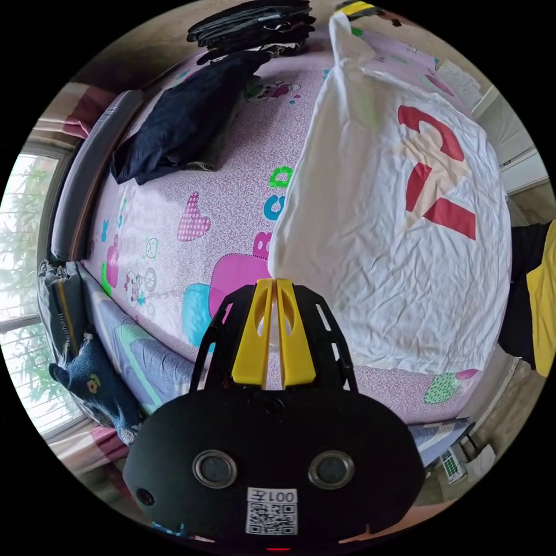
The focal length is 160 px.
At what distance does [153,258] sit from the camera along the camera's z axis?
28.7cm

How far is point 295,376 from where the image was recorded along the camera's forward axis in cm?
6.2

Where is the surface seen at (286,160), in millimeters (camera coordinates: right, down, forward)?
(9, -194, 218)

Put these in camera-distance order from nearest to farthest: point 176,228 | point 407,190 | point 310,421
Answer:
point 310,421 < point 407,190 < point 176,228

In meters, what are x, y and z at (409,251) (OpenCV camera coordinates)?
(0.180, -0.044, 0.184)

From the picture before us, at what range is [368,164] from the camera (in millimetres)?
187

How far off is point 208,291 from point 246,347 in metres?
0.21

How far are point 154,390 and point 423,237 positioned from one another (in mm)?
608

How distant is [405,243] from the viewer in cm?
18.5

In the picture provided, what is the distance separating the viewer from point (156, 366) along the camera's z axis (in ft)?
0.82

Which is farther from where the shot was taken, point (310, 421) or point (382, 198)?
point (382, 198)

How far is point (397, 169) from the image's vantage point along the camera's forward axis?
0.18 metres

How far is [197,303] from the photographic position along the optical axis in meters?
0.27

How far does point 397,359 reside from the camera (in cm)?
19.2

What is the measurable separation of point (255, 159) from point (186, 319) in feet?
1.03

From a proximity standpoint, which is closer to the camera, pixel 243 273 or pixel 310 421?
pixel 310 421

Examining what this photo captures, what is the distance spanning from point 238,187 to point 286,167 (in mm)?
85

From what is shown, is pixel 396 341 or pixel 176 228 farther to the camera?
pixel 176 228

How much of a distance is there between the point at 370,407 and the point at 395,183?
27.5 cm

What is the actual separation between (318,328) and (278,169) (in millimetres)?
247

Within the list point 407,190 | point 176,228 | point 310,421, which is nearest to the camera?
point 310,421

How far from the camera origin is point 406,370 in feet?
0.64

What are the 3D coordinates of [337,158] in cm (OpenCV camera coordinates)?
(8.3, -17.9, 18.7)
